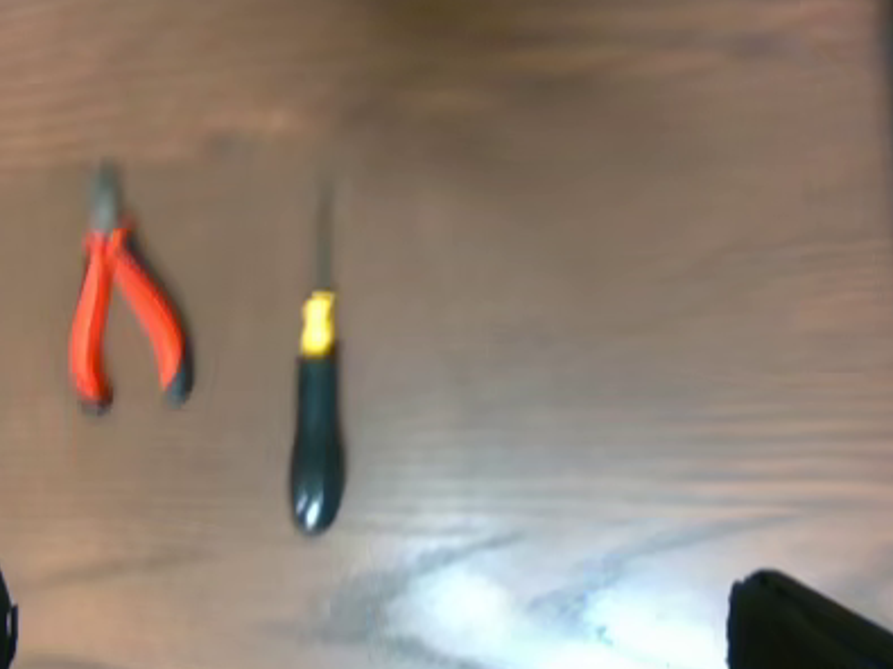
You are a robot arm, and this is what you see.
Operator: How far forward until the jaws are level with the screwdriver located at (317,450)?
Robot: 7.5 inches
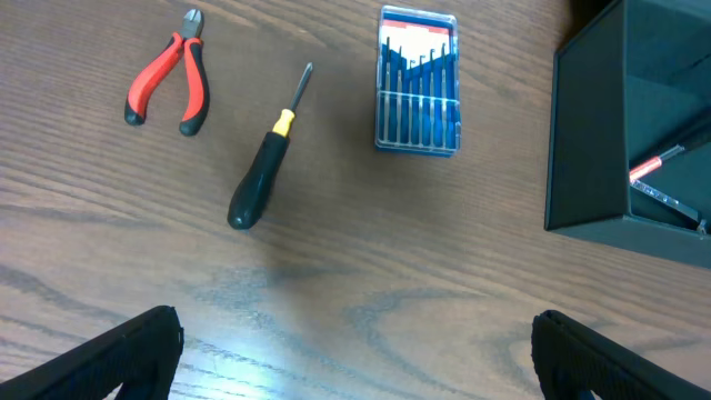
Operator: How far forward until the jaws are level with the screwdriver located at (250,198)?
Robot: 6.4 inches
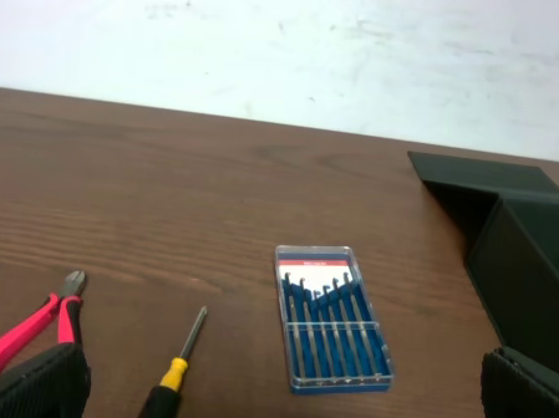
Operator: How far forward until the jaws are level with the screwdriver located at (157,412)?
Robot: 3.4 inches
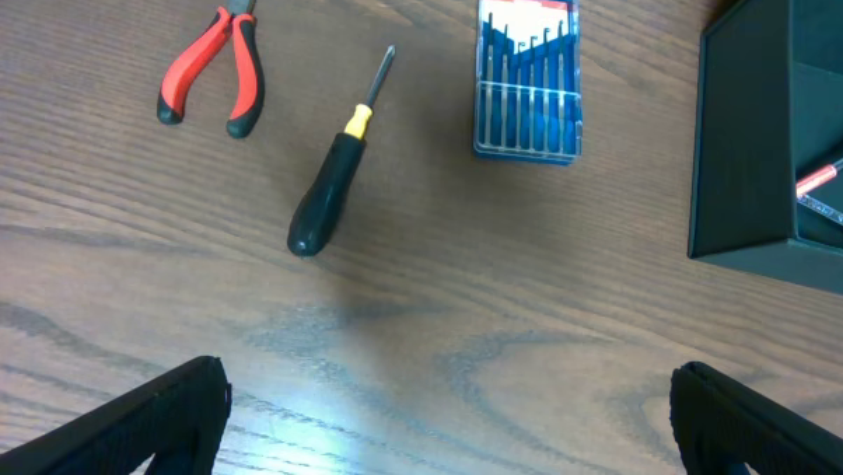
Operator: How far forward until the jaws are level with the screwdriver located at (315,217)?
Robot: 6.4 inches
